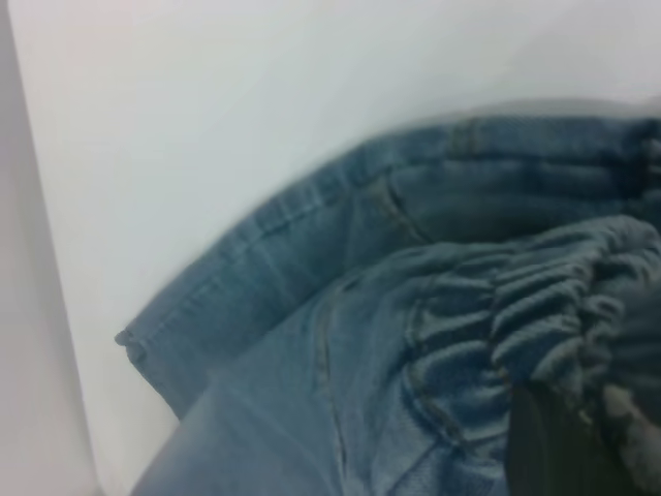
### How far does the camera sit from the spot at (x=507, y=60)?
1) 8.4 inches
2) 34.2 inches
3) 17.0 inches
1

### The spot at (x=574, y=75) — depth?
1) 11.8 inches
2) 7.9 inches
2

### Is the spot at (x=24, y=124) nearer the camera than the spot at (x=622, y=423) is?
1) Yes
2) No
2

### which one closer to camera, the spot at (x=134, y=450) or the spot at (x=529, y=103)?
1) the spot at (x=134, y=450)
2) the spot at (x=529, y=103)
2

### Depth to the spot at (x=106, y=414), please.
1) 29.3 inches
2) 49.0 inches
3) 81.9 inches
4) 17.5 inches
1

### how far is the spot at (x=529, y=103) from the spot at (x=622, y=423) in real life
1) 5.1 inches
2) 40.0 inches
3) 20.1 inches
4) 10.2 inches
1

### Roughly how far is the spot at (x=574, y=75) from the spot at (x=134, y=450) in the actual scene?
1) 45.0 inches
2) 15.6 inches
3) 26.5 inches
4) 76.3 inches
3

